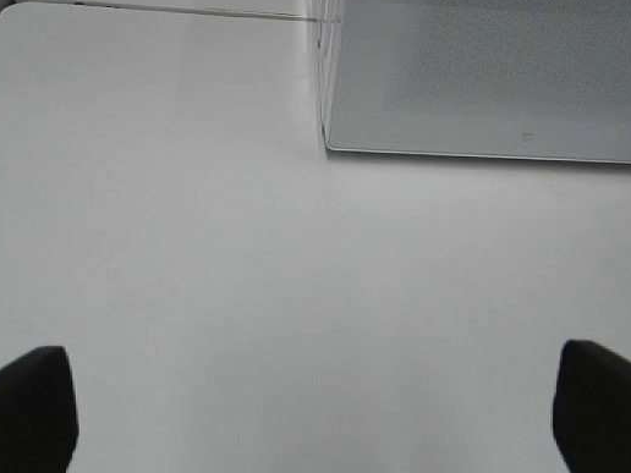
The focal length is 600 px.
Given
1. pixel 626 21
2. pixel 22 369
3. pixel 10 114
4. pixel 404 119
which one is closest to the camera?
pixel 22 369

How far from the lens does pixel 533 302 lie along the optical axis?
43.0 cm

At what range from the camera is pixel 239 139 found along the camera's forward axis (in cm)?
53.4

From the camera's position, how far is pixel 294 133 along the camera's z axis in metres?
0.544

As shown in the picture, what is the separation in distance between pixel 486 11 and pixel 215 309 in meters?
0.274

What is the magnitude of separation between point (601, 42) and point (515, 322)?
20.7 centimetres

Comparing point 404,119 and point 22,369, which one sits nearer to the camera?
point 22,369

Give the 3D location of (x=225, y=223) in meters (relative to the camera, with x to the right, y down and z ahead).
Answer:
(-0.070, -0.010, 0.469)

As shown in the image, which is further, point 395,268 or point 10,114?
point 10,114

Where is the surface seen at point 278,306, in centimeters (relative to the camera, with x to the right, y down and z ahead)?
(-2.6, 4.8, 42.0)

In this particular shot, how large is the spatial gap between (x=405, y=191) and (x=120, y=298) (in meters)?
0.238

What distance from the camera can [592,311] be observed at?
0.427 metres

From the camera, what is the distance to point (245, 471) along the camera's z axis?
344 mm

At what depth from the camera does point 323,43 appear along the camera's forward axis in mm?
543

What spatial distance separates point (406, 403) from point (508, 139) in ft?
0.796

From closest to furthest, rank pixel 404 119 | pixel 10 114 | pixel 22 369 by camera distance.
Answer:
1. pixel 22 369
2. pixel 404 119
3. pixel 10 114

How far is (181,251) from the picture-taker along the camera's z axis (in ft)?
1.470

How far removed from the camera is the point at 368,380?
386 millimetres

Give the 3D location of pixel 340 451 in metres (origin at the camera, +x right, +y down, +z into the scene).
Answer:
(0.015, 0.125, 0.354)

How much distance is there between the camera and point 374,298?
42.8 centimetres

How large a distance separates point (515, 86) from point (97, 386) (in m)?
0.361

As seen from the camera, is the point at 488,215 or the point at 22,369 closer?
the point at 22,369

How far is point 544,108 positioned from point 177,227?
0.300m
